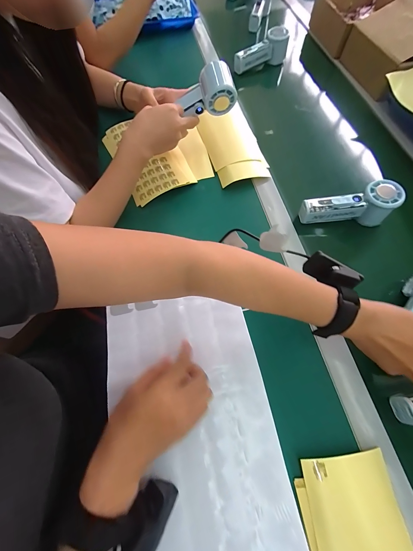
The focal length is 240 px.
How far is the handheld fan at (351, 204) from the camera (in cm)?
41.9
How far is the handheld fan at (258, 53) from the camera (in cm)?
61.3
